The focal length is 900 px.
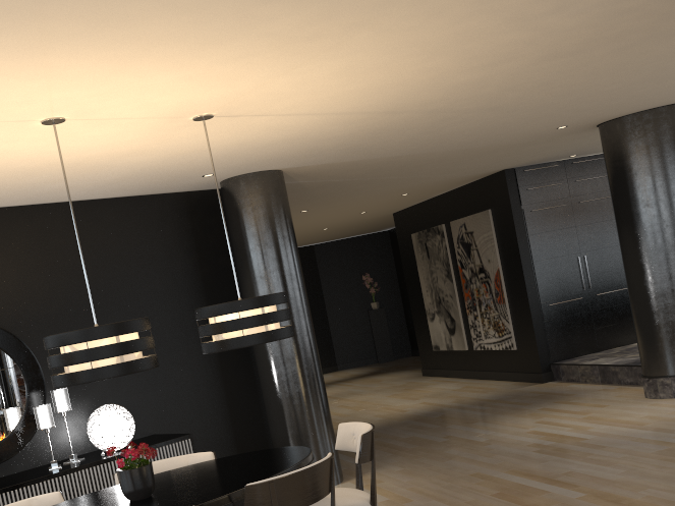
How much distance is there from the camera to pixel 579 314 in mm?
11508

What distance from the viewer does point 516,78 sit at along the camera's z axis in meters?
5.91

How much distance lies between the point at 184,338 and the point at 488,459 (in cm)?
276

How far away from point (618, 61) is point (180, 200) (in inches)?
148

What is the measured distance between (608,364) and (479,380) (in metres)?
2.91

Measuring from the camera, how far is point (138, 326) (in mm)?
4429

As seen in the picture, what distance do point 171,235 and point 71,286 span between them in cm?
103

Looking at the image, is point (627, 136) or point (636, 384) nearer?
point (627, 136)

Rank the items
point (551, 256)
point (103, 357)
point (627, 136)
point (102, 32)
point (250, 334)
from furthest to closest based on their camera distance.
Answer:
point (551, 256) → point (627, 136) → point (250, 334) → point (103, 357) → point (102, 32)

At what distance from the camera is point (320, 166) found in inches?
316

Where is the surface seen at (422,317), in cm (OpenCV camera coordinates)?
(136, 104, 1447)

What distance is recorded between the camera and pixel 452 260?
1313cm

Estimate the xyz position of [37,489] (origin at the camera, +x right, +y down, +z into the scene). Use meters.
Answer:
(-2.05, 1.61, 5.99)

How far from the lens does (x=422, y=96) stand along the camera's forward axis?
5850 mm

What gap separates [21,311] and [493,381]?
24.2 ft

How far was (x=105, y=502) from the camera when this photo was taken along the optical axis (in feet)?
15.1

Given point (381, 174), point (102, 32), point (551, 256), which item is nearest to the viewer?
point (102, 32)

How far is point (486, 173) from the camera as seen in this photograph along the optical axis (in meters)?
11.5

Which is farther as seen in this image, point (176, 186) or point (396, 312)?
point (396, 312)

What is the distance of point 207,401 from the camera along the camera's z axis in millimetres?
7661

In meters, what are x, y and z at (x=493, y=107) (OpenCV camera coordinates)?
(1.15, -1.07, 6.79)

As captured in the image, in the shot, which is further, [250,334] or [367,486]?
[367,486]

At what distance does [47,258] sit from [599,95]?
176 inches
